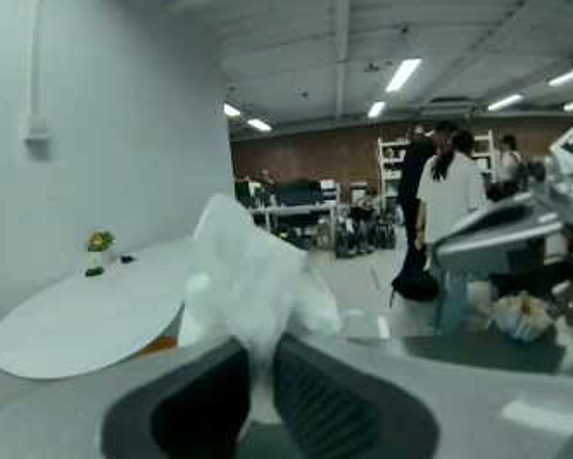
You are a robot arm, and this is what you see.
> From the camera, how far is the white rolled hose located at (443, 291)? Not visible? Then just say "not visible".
not visible
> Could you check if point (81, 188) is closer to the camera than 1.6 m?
yes
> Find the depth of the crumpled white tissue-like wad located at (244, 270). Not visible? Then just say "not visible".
0.10 m
